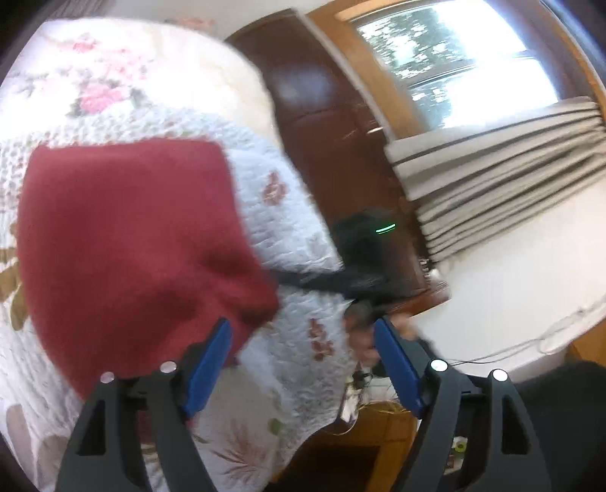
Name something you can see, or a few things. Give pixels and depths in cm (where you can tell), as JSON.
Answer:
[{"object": "quilted floral bedspread", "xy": [295, 227], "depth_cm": 48.6}, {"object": "dark red folded garment", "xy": [125, 235]}, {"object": "dark wooden headboard", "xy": [326, 125], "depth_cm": 92.5}]

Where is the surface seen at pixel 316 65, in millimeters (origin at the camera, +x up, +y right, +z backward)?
(951, 68, -863)

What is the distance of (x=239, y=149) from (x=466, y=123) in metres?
0.93

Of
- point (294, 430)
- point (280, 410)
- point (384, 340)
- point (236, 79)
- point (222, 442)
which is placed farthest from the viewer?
point (236, 79)

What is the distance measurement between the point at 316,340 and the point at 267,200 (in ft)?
0.97

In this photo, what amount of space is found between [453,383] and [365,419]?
58.35 inches

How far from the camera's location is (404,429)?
972 mm

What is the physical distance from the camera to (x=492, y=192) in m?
0.74

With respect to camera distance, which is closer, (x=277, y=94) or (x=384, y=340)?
(x=384, y=340)

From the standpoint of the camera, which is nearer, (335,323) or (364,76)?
(335,323)

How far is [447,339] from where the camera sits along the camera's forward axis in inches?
39.96

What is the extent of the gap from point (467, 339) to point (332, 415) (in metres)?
0.94

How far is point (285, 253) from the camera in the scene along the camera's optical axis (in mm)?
451

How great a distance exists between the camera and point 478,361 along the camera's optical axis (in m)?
0.92

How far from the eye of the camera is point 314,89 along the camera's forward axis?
89.4 centimetres

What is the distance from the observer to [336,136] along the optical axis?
3.050ft

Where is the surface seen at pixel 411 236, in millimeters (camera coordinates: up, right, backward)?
(93, 490, -963)

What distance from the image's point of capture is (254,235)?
398 mm
